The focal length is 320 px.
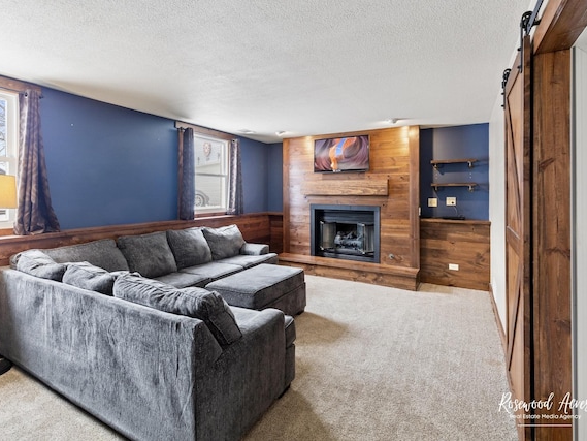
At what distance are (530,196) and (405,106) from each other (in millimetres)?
2525

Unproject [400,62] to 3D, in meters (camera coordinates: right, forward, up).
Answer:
(0.82, 2.50, 1.22)

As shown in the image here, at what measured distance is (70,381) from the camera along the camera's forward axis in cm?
191

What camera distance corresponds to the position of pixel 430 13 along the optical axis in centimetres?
185

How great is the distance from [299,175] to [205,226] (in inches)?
75.3

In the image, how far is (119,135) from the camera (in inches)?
143

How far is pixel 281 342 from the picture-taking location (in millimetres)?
2028

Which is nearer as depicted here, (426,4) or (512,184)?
(426,4)

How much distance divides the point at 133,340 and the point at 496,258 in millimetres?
3749

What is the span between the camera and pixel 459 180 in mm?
4703

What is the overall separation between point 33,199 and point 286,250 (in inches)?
151

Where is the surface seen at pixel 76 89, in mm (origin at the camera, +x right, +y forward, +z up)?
(-2072, 2997, 1252)

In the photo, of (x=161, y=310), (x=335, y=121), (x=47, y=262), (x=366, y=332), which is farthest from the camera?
(x=335, y=121)

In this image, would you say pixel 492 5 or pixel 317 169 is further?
pixel 317 169

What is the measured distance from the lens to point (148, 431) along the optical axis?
1.56 metres

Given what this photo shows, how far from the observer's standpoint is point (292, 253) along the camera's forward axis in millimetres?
5772

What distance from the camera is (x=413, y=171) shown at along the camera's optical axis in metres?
4.72

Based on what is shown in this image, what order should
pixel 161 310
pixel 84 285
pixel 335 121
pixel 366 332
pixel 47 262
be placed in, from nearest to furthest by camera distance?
pixel 161 310 → pixel 84 285 → pixel 47 262 → pixel 366 332 → pixel 335 121

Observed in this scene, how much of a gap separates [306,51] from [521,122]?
142 centimetres

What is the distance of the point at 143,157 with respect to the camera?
12.9 feet

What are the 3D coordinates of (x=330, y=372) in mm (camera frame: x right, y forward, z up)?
(271, 2388, -1121)

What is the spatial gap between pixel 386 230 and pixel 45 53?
4404mm

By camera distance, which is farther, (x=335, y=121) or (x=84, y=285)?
(x=335, y=121)
